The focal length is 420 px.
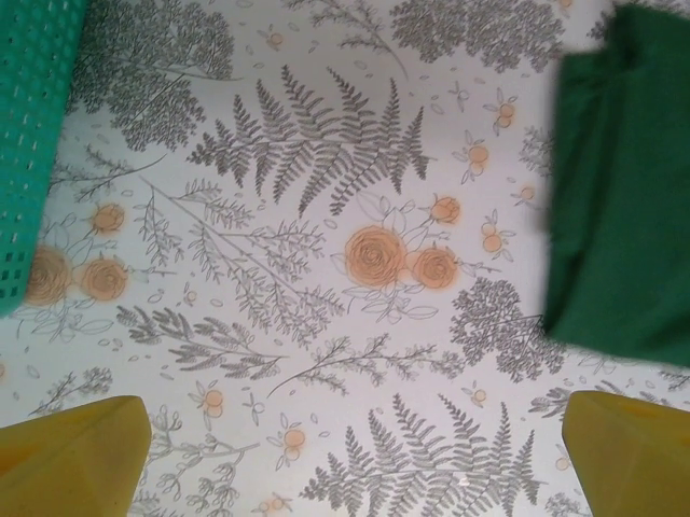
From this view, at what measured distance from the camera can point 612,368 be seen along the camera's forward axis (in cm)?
28.4

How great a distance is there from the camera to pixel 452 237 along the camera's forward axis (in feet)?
0.923

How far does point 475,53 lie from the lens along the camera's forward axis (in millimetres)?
286

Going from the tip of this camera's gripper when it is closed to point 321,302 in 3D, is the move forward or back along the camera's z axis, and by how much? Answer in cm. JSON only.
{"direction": "forward", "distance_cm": 18.2}

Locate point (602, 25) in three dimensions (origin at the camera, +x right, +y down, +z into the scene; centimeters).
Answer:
(17.8, -16.4, 29.2)

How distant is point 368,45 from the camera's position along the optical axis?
0.283 m

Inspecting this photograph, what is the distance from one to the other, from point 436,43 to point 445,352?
210 mm

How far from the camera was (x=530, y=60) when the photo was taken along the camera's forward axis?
0.946ft

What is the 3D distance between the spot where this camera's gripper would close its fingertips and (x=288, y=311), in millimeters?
185

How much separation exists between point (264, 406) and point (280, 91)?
20.8cm

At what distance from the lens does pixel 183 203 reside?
0.273m

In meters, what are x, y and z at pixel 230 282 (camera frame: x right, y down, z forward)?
(-0.077, 0.015, 0.273)

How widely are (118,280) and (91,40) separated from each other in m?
0.159

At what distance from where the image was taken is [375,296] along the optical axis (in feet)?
0.910

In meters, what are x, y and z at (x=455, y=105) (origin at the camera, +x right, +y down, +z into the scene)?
(0.073, -0.105, 0.284)

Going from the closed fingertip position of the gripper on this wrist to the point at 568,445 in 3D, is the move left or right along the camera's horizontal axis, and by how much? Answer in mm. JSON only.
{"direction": "right", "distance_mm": 47}

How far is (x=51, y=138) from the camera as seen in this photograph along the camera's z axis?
25.8cm

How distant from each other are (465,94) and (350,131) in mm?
83

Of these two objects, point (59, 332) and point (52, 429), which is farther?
point (59, 332)

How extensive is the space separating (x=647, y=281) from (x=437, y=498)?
7.90 inches

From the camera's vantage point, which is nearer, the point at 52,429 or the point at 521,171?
the point at 52,429

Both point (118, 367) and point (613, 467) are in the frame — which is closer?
point (613, 467)

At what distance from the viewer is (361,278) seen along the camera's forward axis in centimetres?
27.7

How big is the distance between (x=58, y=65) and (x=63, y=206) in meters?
0.086

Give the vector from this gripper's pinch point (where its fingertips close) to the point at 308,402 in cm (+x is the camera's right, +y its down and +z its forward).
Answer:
(-2.8, 5.9, 17.9)
